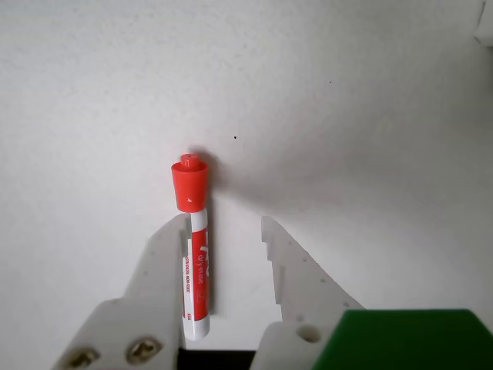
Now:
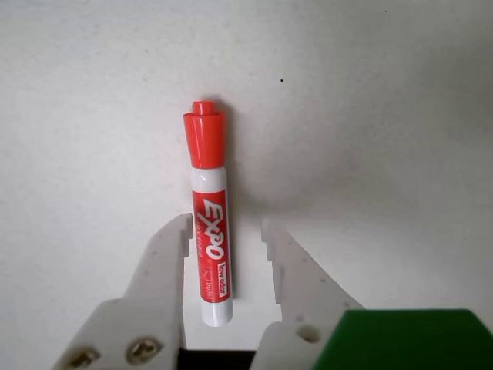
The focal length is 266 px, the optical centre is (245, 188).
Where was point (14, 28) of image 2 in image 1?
out of view
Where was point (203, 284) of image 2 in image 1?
hidden
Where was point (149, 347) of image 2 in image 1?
on the gripper
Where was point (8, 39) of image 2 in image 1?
out of view
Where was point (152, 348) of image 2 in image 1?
on the gripper
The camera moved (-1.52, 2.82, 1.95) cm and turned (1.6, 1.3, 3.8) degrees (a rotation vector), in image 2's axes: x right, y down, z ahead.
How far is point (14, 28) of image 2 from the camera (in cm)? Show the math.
Match in image 1: out of view, so can't triangulate
Depth ≈ 11.0 cm
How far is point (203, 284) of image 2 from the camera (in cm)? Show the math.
Match in image 1: hidden, so can't triangulate
Depth ≈ 15.6 cm
